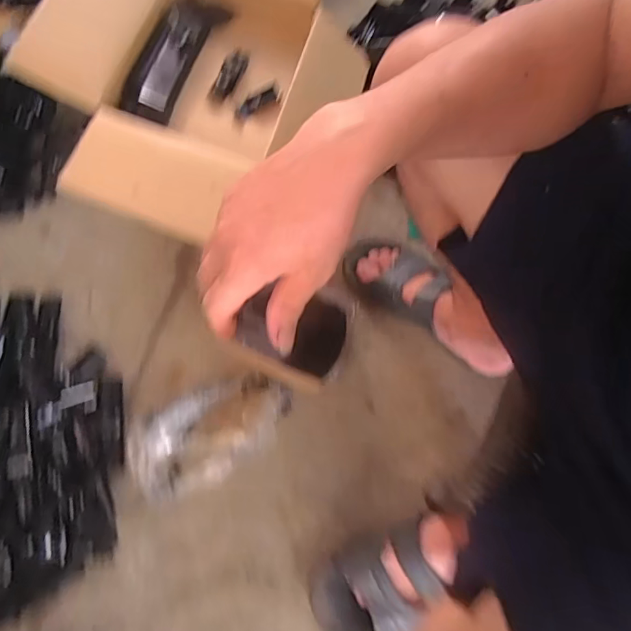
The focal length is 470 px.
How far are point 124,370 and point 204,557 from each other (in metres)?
0.279

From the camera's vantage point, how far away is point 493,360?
2.279ft

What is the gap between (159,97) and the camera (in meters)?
0.700

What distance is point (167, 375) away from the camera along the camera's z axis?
71.7cm

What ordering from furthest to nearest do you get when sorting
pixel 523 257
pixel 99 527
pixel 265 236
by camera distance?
pixel 99 527, pixel 523 257, pixel 265 236

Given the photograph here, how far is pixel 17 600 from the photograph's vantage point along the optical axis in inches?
23.84

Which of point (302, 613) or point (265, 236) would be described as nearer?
point (265, 236)

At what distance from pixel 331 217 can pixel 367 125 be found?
60 mm

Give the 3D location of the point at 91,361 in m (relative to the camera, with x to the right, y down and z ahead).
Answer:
(-0.337, 0.062, 0.692)

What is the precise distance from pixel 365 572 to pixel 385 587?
0.029 m

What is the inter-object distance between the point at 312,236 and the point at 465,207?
226 millimetres

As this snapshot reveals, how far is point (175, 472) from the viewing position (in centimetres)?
65.8

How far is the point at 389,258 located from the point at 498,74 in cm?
46.8

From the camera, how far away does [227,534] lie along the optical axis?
2.196 ft

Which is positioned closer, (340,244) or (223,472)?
(340,244)

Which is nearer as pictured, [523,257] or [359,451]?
[523,257]

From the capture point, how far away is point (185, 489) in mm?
658

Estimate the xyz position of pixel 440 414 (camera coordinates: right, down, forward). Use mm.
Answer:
(179, 135, 736)

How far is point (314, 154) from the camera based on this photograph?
0.915 ft

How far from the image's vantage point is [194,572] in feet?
2.157

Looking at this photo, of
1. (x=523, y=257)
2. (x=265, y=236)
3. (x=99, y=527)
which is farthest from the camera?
(x=99, y=527)

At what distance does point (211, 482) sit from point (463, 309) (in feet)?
1.373

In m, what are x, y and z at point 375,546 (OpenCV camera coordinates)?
(0.074, 0.294, 0.677)
